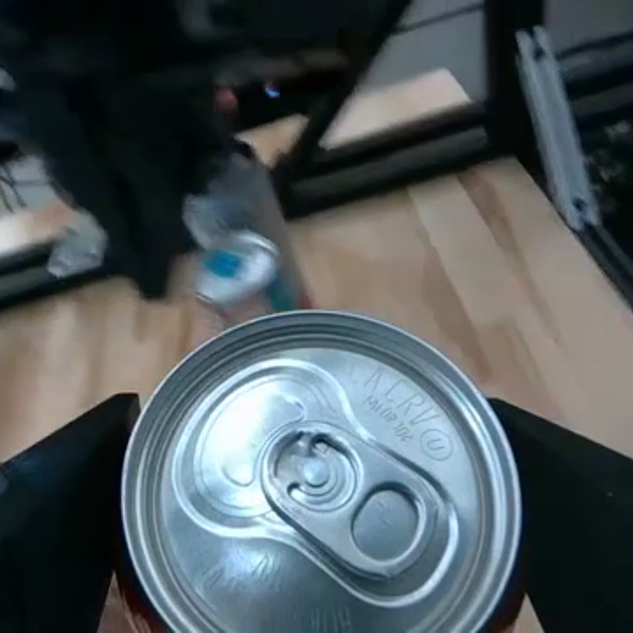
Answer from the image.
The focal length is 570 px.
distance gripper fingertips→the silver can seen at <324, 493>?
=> About 3.4 cm.
